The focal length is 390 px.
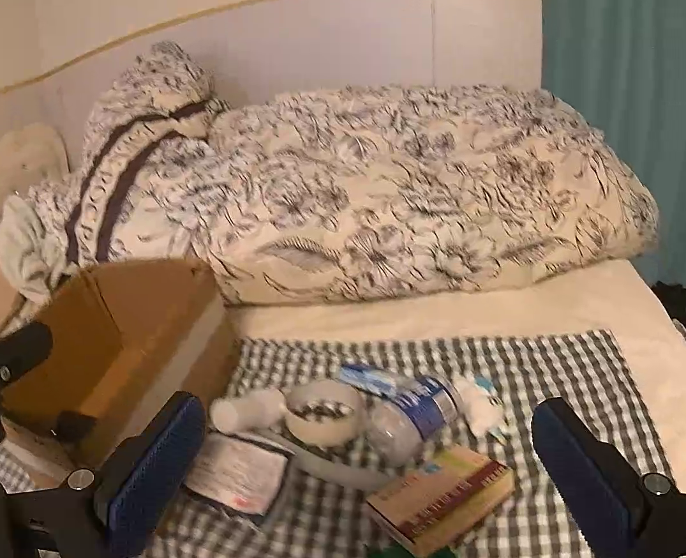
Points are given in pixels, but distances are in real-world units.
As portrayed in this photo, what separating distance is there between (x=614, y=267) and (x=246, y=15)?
1251 millimetres

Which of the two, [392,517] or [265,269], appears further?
[265,269]

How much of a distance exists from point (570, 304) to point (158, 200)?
2.173 ft

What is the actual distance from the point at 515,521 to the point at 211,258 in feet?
1.699

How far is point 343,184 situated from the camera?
1.971ft

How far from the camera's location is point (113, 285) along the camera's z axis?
48.1 cm

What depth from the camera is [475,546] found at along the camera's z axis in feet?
0.865

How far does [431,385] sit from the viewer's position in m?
0.366

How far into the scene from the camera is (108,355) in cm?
51.0

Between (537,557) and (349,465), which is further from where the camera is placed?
(349,465)

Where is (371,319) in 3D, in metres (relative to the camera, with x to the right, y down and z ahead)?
(0.040, 0.057, 0.556)

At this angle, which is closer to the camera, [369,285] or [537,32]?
[369,285]

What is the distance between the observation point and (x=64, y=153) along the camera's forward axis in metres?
1.447

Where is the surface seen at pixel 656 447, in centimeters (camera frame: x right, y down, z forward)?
(31.3, 17.1, 27.7)

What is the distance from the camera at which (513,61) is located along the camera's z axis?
3.190 feet

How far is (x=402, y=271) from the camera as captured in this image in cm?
55.2

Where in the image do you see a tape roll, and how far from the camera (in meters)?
(323, 410), 0.428 meters

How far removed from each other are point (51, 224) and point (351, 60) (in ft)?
3.081
